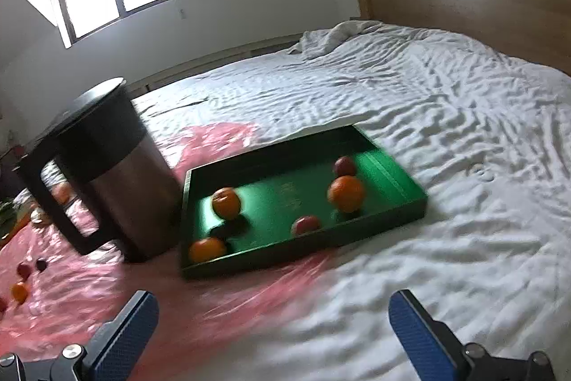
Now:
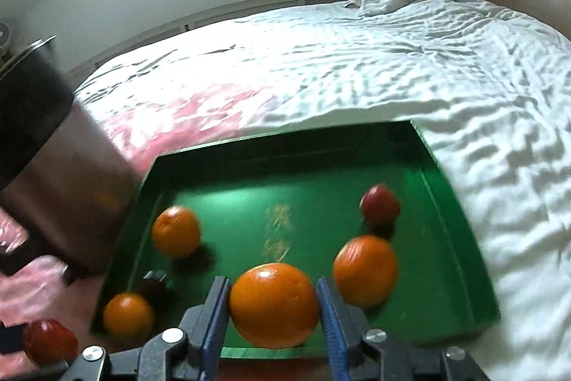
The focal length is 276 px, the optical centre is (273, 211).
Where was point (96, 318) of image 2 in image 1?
[183, 260]
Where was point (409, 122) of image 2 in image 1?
[353, 127]
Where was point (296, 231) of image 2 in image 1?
[301, 193]
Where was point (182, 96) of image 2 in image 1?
[186, 136]
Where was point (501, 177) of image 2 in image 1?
[417, 143]
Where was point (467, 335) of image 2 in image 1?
[413, 209]
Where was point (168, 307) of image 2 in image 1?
[232, 248]
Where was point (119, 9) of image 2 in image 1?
[84, 71]
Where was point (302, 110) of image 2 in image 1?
[281, 133]
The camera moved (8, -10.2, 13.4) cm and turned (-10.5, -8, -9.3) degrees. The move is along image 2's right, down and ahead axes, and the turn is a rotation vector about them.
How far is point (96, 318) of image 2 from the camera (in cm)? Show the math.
Same point in image 1: (183, 260)
Lens distortion: too large to triangulate
Estimated depth ≈ 17.8 cm
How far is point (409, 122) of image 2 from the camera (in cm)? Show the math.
Same point in image 1: (353, 127)
Lens distortion: too large to triangulate
Estimated depth ≈ 25.7 cm
